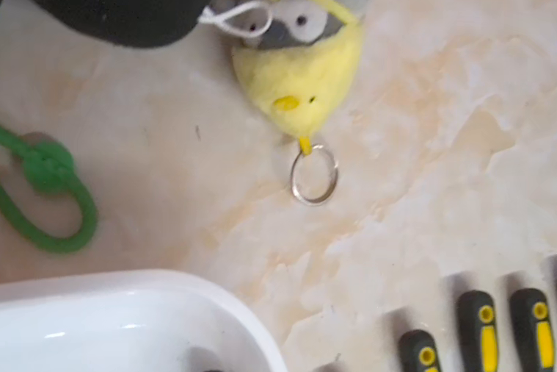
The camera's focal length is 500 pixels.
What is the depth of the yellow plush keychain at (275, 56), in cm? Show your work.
Physical span ≈ 5.7 cm
Opposite edges: (231, 48), (355, 71)
Span in pixels = √((355 - 231)² + (71 - 48)²) = 126 px
Depth = focal length · physical span / span in pixels = 500 · 5.7 / 126 = 22.6 cm
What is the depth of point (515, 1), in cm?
29.9
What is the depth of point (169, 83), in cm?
24.7
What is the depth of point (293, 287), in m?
0.249
